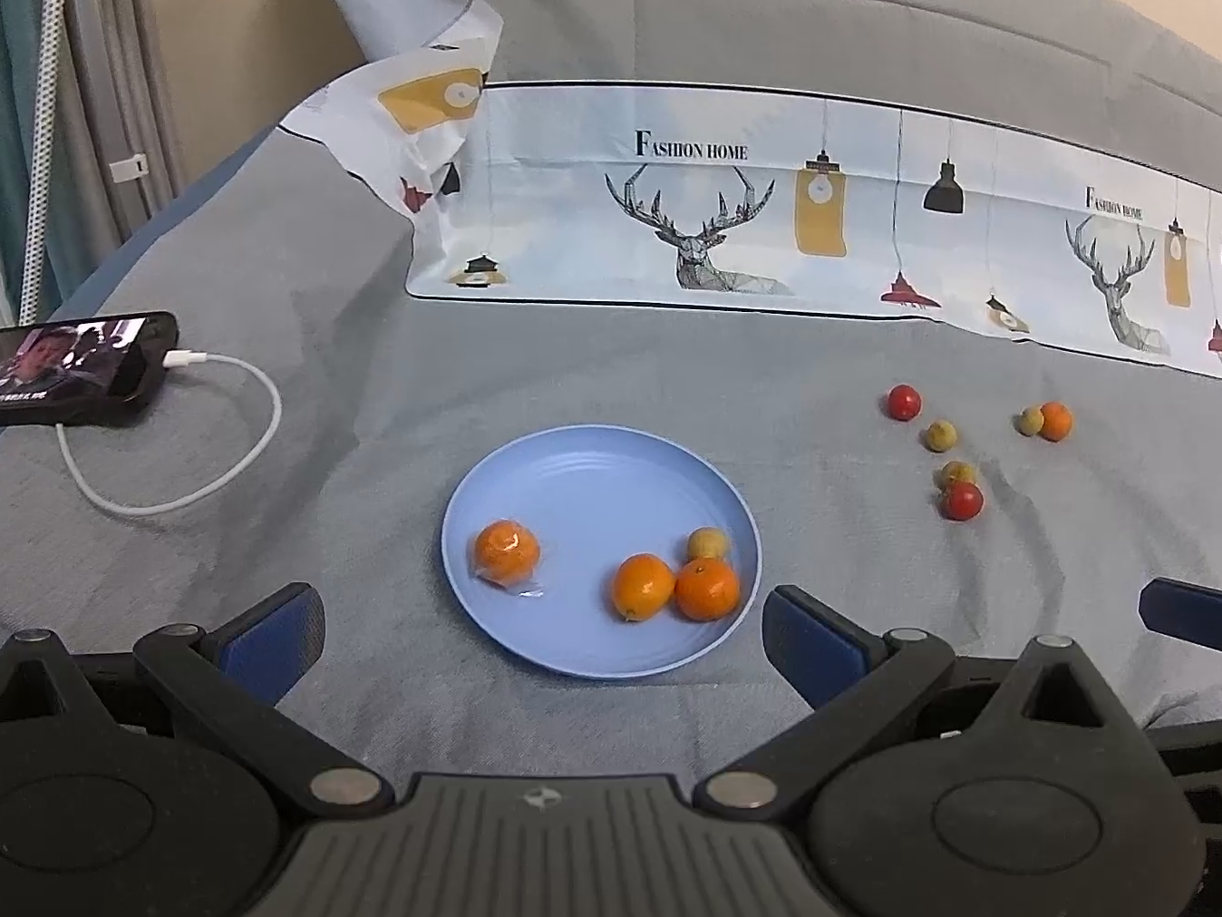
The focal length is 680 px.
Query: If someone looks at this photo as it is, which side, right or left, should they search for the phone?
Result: Left.
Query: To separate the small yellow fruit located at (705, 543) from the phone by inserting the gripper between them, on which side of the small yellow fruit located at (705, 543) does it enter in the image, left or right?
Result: Left.
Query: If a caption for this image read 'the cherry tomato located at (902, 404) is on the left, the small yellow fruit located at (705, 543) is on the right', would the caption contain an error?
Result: Yes.
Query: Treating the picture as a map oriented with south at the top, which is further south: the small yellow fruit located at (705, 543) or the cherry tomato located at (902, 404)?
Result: The cherry tomato.
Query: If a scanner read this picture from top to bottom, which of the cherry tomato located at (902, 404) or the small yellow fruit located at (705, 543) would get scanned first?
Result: The cherry tomato.
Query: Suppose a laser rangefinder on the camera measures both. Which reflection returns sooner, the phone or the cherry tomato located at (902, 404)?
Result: The phone.
